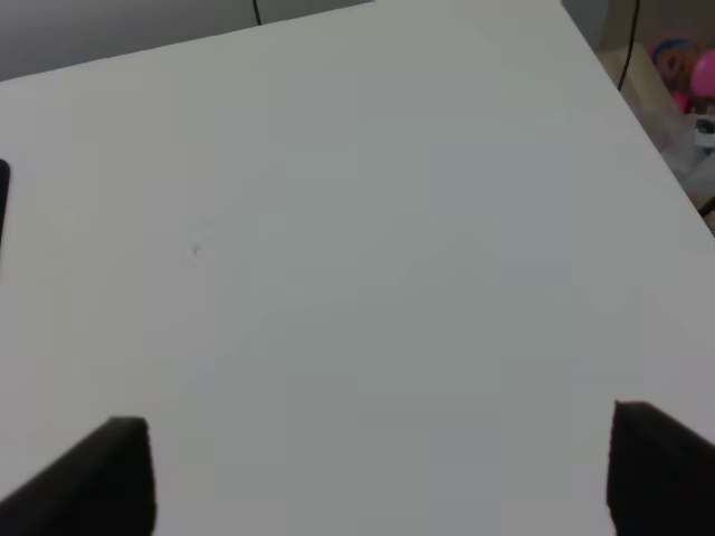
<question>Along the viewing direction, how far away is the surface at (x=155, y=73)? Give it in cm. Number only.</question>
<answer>57.9</answer>
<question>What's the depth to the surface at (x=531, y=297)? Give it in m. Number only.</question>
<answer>0.452</answer>
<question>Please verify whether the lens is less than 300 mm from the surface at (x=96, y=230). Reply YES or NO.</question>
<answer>NO.</answer>
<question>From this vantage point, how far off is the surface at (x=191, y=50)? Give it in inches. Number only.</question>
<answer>23.3</answer>
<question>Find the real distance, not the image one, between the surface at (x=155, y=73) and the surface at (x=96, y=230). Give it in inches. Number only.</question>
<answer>6.3</answer>
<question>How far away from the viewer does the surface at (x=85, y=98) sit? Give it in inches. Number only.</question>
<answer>22.3</answer>
